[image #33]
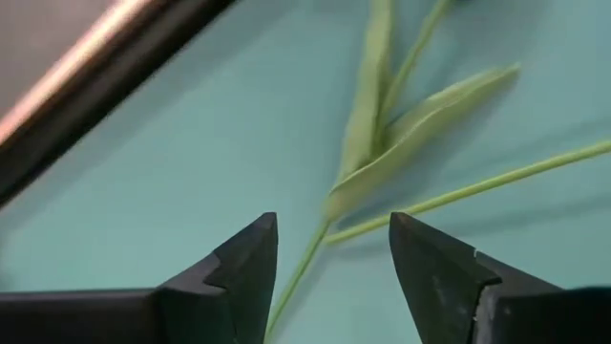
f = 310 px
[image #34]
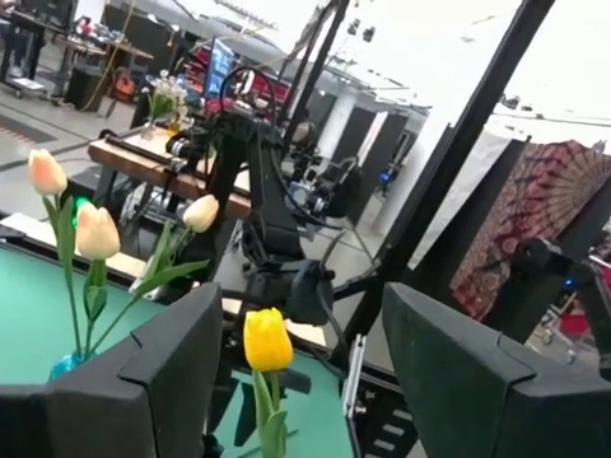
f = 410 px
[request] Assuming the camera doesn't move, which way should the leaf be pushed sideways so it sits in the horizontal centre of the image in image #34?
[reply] right
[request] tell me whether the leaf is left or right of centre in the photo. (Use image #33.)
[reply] right
